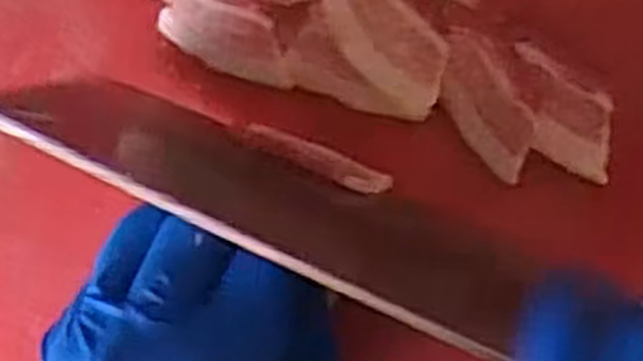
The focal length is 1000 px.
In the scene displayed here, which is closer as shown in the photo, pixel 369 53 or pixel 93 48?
pixel 369 53

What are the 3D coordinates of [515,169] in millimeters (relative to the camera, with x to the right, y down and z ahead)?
(67, -4, 346)

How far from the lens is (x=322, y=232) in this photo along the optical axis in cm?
35.9

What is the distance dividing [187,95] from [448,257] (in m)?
0.11

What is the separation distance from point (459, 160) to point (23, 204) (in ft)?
0.55

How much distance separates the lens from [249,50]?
35.3 cm

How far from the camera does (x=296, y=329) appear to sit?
29.8 cm

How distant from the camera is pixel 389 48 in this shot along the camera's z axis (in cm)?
33.9

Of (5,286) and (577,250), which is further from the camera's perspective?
(5,286)

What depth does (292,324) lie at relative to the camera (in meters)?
0.30

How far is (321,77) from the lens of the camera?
1.146 ft

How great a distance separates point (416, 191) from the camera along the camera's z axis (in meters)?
0.36

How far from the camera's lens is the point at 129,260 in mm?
293

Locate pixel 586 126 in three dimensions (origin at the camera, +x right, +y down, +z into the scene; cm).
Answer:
(9.1, -1.9, 34.1)

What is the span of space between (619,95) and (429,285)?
94 millimetres

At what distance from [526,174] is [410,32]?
6.4cm

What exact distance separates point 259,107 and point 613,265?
0.14m

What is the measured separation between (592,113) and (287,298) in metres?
0.13

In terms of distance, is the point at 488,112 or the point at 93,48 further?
the point at 93,48

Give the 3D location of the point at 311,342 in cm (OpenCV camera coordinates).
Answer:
(-0.3, 4.9, 30.1)

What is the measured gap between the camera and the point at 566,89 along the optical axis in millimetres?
339
